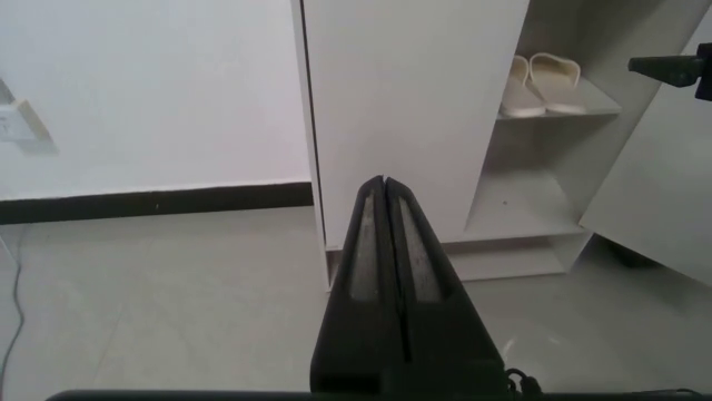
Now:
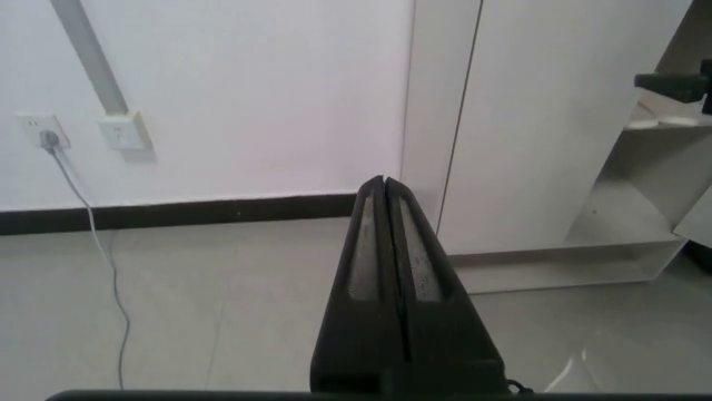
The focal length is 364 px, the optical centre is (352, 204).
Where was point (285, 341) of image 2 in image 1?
[179, 336]
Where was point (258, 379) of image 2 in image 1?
[145, 375]
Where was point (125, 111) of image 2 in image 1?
[9, 101]
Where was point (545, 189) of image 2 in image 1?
[427, 181]
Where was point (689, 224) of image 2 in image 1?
[591, 216]
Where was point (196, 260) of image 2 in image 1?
[104, 254]
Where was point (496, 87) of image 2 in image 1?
[338, 73]
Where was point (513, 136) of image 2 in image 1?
[373, 125]
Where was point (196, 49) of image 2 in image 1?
[73, 36]
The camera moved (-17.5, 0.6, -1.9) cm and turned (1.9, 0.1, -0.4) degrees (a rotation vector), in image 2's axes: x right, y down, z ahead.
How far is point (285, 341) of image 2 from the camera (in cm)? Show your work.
Same point in image 1: (179, 336)
Lens distortion: small
Corrected for the turn = (179, 336) rotated by (-1.9, -0.1, 0.4) degrees = (175, 349)
Shift in x = 175 - 285 = -110 px
Pixels from centre = 175 - 352 = -177 px
Depth = (focal length · move right - pixels from centre · move ahead) / shift = (364 · (-17.5) - (-177) · (-1.9)) / (-110) = (-6370 - 336.3) / (-110) = -6706.3 / (-110) = 61.0 cm
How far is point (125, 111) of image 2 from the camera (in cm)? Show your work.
Same point in image 1: (9, 101)
Lens distortion: small
Corrected for the turn = (9, 101) rotated by (-1.9, -0.1, 0.4) degrees = (12, 111)
Shift in x = 12 - 125 = -113 px
Pixels from centre = 12 - 352 = -340 px
Depth = (focal length · move right - pixels from centre · move ahead) / shift = (364 · (-17.5) - (-340) · (-1.9)) / (-113) = (-6370 - 646) / (-113) = -7016 / (-113) = 62.1 cm
